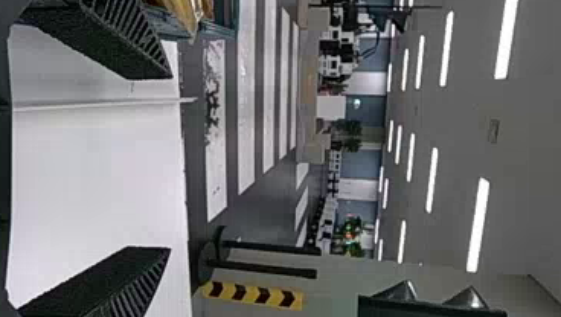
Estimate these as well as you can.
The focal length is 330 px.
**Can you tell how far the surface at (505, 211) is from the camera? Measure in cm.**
The range from the camera to the surface at (505, 211) is 329.5 centimetres.

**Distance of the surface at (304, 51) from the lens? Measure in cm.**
In camera coordinates, the surface at (304, 51) has a depth of 661.5 centimetres.

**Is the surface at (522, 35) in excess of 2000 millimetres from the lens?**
Yes

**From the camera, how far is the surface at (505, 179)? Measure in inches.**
The depth of the surface at (505, 179) is 131.8 inches.

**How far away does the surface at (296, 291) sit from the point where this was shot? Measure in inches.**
From the lens, the surface at (296, 291) is about 98.3 inches away.

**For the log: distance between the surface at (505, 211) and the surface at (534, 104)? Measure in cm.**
As the crow flies, the surface at (505, 211) to the surface at (534, 104) is 109.5 centimetres.

